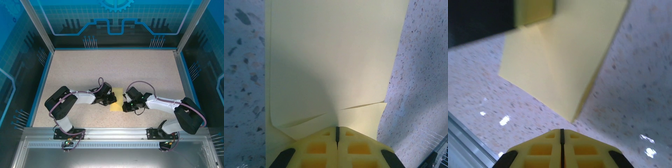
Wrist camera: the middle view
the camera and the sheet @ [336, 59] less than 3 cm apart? no
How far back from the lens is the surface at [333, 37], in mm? approximately 71 mm
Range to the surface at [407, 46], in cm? approximately 12.0 cm
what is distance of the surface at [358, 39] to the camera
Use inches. approximately 3.2 in
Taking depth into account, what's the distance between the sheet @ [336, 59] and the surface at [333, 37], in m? approximately 0.012 m
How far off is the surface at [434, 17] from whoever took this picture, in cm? approximately 13.6 cm
